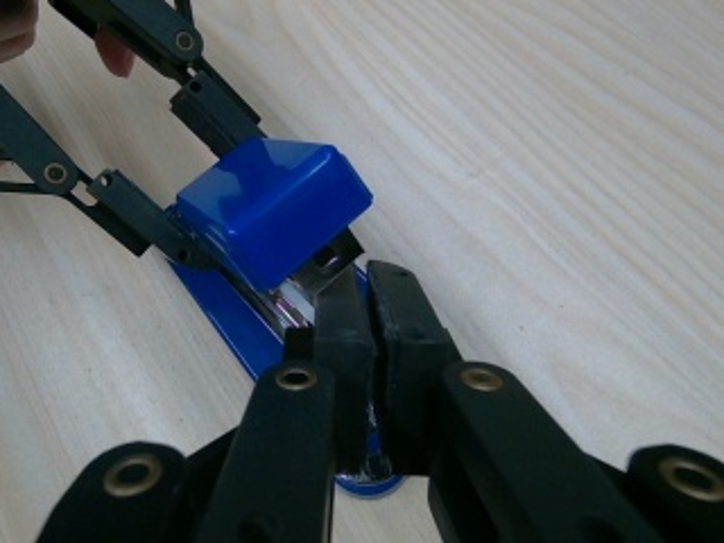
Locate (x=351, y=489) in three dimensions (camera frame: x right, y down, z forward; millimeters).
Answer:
(-4, 72, 162)

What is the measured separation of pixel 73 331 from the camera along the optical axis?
18.4 centimetres

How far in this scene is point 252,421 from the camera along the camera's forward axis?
2.40 inches

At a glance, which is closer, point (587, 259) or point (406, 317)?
point (406, 317)

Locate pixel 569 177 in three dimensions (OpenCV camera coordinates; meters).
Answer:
(0.084, -0.039, 0.209)

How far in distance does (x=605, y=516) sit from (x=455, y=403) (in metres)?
0.02

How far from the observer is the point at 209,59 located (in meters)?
0.23

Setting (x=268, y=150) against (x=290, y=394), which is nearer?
(x=290, y=394)

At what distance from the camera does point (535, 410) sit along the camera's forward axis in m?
0.07

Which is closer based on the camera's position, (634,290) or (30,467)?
(30,467)

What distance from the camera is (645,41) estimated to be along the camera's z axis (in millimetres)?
233

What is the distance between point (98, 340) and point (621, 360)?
19.5 cm

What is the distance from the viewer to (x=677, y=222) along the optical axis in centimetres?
20.3

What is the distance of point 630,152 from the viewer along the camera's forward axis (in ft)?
0.70

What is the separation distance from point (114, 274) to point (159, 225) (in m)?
0.08

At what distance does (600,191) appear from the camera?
0.679 feet

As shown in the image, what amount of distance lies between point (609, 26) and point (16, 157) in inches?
9.79

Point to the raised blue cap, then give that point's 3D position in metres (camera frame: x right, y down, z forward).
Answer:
(277, 209), at (-0.014, -0.010, 0.081)
